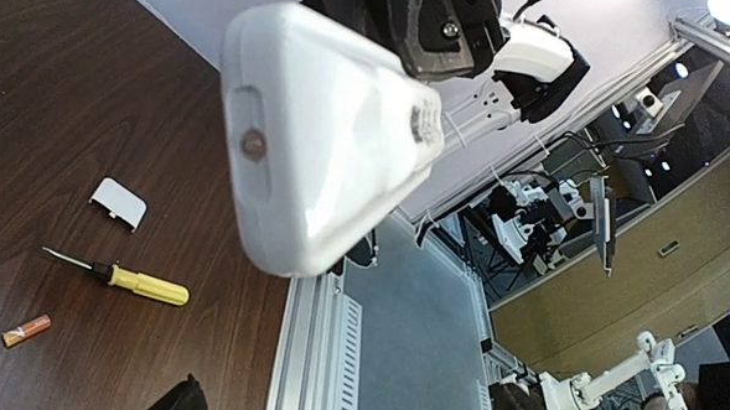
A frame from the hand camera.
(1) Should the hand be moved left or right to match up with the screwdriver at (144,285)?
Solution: Left
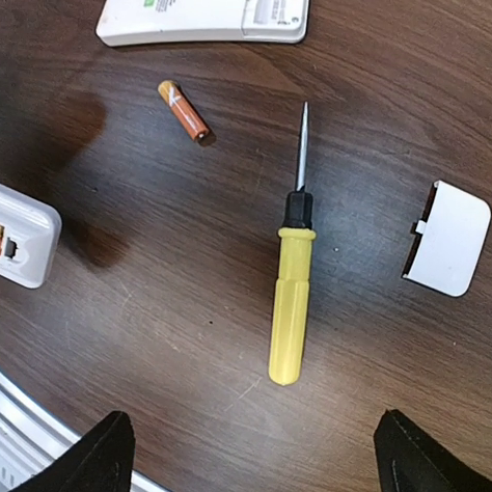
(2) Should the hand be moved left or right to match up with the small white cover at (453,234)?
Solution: Right
